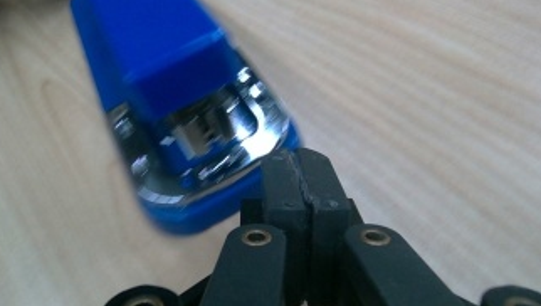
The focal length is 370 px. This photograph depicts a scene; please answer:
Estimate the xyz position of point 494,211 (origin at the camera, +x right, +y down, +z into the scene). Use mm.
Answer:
(68, 18, 112)

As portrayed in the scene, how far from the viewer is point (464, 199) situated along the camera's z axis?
11.4 centimetres

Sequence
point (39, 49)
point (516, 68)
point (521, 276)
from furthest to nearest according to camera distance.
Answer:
point (39, 49), point (516, 68), point (521, 276)

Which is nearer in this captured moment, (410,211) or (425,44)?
(410,211)

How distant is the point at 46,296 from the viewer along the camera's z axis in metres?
0.110

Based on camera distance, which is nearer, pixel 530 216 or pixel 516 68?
pixel 530 216

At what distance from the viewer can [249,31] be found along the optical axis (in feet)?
0.529

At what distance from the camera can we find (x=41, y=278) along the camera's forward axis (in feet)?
0.370

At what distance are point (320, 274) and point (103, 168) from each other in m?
0.092

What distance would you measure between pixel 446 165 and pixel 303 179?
0.200 ft

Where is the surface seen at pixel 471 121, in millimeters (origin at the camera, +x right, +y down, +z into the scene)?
(70, -11, 128)

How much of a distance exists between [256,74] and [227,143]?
31mm

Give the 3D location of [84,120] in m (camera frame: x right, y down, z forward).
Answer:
(-0.074, -0.013, 0.144)

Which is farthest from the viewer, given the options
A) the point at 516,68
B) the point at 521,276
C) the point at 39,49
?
the point at 39,49

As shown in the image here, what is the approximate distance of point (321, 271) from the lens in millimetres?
77

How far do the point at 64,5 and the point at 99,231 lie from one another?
129mm

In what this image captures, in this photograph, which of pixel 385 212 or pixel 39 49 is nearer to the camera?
pixel 385 212

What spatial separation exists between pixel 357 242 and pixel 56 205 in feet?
0.353

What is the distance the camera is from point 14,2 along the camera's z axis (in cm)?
18.9

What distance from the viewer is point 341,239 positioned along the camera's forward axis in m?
0.073

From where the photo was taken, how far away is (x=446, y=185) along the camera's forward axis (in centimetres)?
11.7

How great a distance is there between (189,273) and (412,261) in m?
0.070

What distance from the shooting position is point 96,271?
0.113 metres
